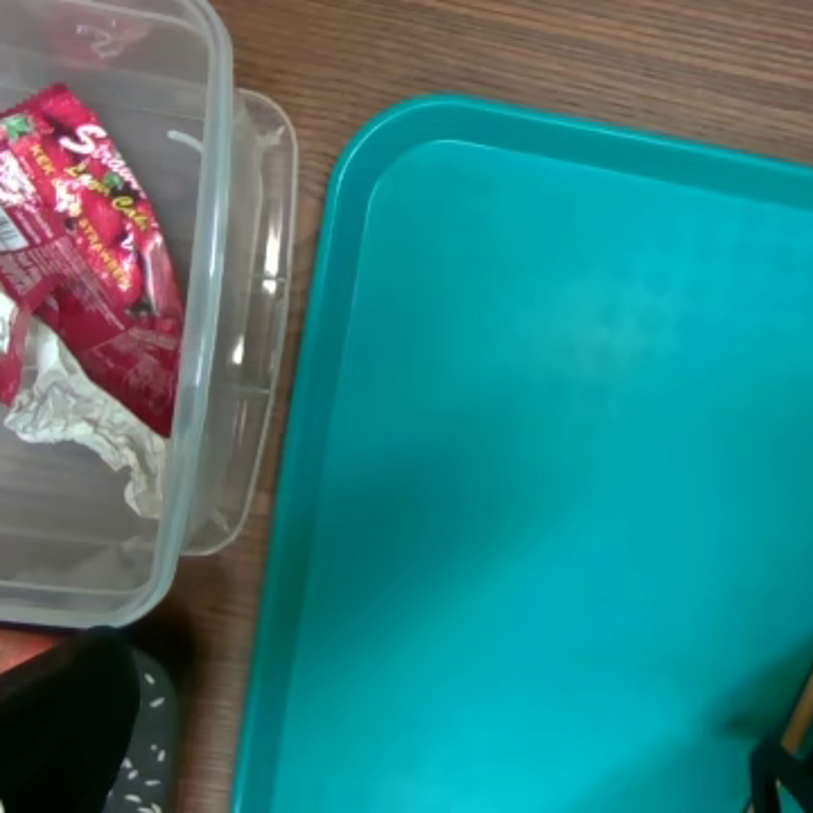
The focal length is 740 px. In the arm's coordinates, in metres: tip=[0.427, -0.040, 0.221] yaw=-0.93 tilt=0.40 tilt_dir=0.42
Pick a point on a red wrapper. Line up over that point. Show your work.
Red wrapper: pixel (37, 179)
Where the gripper would land: (436, 452)
Gap right in the image ~ -0.149 m
Gap up in the image ~ 0.106 m
Image right, in the arm's axes = (cos(yaw), sin(yaw)) = (cos(-0.93), sin(-0.93)) = (0.598, -0.802)
Image up, in the arm's axes = (-sin(yaw), cos(yaw)) = (0.802, 0.598)
Move = gap right * image right + gap up * image up = -0.149 * (0.598, -0.802) + 0.106 * (0.802, 0.598) = (-0.004, 0.183) m
New position = tip + move = (0.427, -0.040) + (-0.004, 0.183) = (0.423, 0.143) m
Distance to move = sqrt((-0.004)**2 + 0.183**2) = 0.183 m
Lined up already (within 0.02 m)? 0.183 >= 0.02, so no
